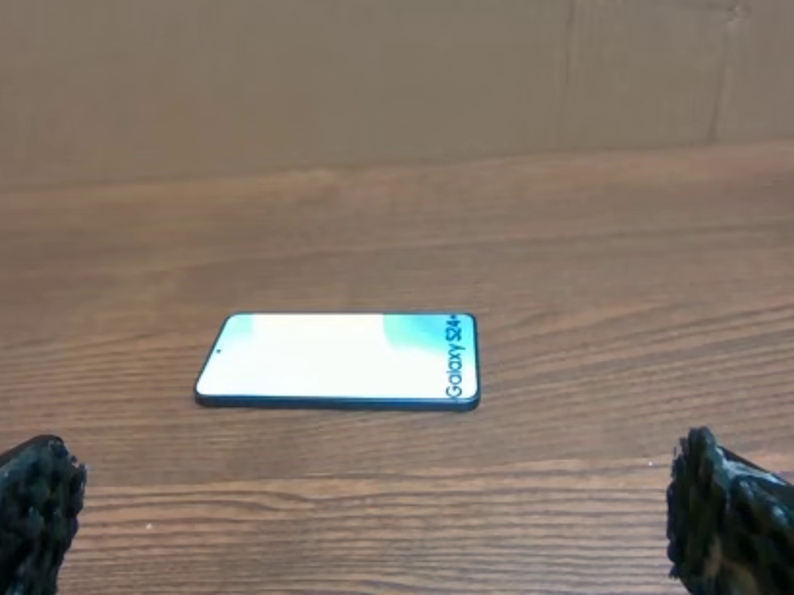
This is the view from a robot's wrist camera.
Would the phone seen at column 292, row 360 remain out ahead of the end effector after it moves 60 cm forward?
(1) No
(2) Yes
(1)
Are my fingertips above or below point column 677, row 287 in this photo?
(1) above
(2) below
(2)
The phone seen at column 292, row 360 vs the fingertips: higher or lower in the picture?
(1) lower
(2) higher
(2)
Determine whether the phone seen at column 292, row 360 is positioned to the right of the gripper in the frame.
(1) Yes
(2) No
(2)
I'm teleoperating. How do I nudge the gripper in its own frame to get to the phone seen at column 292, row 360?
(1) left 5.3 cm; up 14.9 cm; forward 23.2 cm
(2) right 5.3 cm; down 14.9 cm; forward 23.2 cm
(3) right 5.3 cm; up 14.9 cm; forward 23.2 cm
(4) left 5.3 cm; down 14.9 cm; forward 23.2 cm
(4)
